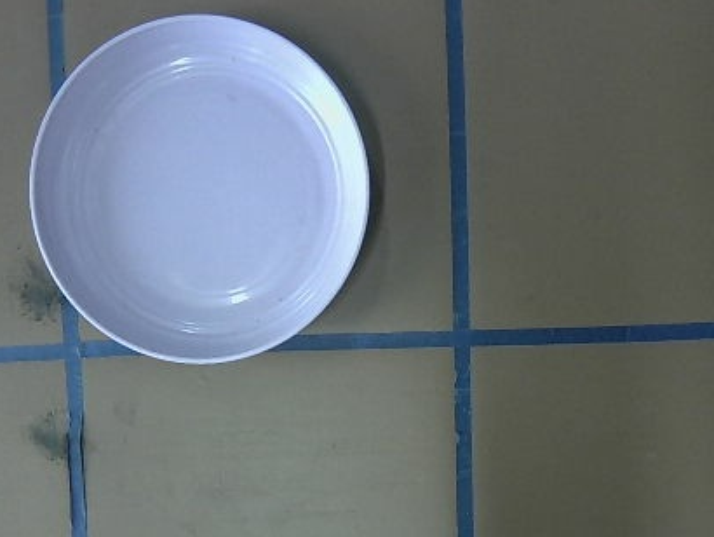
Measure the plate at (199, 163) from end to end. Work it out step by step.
Physical size ≈ 19.9 cm
Opposite edges: (199, 14), (199, 361)
Size in the image = 361 - 14 = 347 px
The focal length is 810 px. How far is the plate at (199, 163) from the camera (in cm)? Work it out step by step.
Distance from the camera = focal length · physical size / size in the image = 810 · 19.9 / 347 = 46.5 cm
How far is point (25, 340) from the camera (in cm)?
50.0
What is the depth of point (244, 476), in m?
0.497
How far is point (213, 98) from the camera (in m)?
0.480
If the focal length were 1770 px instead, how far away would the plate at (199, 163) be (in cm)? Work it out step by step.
Distance from the camera = focal length · physical size / size in the image = 1770 · 19.9 / 347 = 101.5 cm
